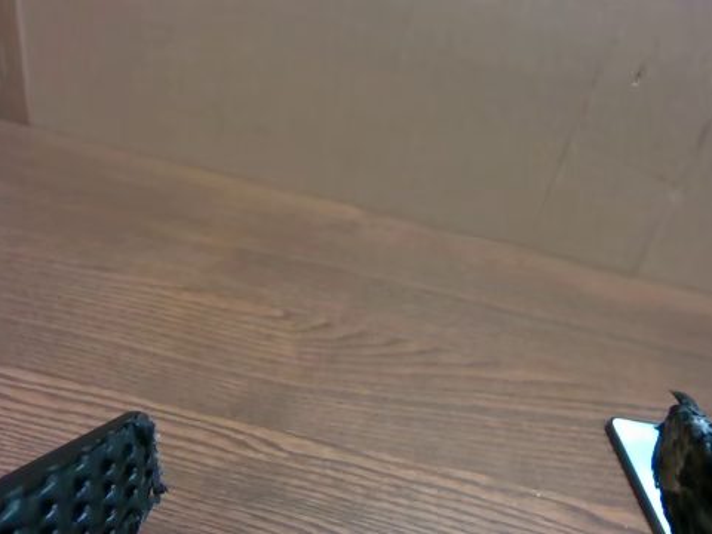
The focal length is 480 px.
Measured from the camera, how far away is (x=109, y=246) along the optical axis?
445 millimetres

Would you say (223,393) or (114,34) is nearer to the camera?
(223,393)

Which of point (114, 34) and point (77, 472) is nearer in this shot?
point (77, 472)

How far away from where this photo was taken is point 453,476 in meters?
0.295

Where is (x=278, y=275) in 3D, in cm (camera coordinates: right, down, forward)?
(-7.2, 0.8, 45.7)

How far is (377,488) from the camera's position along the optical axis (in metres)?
0.280

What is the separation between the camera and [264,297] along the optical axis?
423 mm

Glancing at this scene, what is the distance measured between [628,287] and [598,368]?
0.689 feet

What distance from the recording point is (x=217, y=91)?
594mm

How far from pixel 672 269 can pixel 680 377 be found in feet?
0.743

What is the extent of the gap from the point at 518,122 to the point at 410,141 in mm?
129

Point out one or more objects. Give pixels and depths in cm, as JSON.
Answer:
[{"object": "phone", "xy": [634, 444], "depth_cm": 33.2}]

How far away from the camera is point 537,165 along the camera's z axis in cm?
57.0

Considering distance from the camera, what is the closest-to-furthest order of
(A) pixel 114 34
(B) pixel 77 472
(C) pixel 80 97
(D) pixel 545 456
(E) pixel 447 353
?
(B) pixel 77 472 → (D) pixel 545 456 → (E) pixel 447 353 → (A) pixel 114 34 → (C) pixel 80 97

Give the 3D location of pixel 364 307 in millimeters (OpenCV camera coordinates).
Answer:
(8, 37, 436)

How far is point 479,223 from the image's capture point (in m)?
0.613

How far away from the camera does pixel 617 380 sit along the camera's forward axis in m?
0.408

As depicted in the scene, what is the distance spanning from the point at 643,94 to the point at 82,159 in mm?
653
